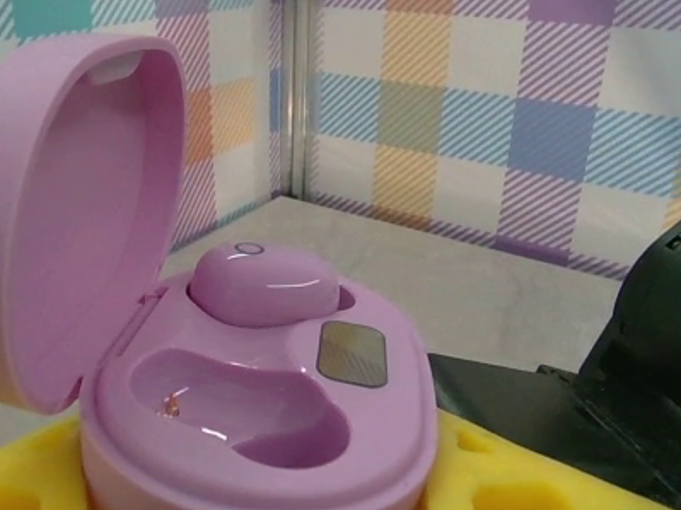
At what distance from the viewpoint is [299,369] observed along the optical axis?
7.9cm

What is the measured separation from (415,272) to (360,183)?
0.820 feet

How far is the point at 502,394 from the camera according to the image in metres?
0.17

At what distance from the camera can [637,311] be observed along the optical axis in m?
0.20

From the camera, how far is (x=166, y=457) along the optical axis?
0.06m

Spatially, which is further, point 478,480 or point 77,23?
point 77,23

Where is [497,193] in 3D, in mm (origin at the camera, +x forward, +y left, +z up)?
(864, -194, 78)

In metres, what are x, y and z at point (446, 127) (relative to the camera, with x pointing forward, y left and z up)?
(0.865, -0.133, 0.163)

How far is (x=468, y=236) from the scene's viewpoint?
0.91 m

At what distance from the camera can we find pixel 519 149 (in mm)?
831

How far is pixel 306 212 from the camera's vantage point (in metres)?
0.88

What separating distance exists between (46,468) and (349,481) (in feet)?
0.11

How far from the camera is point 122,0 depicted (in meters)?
0.63

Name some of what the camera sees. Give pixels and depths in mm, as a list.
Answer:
- open purple charging case (267, 475): 60 mm

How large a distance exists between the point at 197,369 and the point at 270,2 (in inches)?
33.44

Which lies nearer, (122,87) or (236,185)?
(122,87)

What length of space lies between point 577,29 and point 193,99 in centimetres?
43.5

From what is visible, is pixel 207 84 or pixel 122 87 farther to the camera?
pixel 207 84
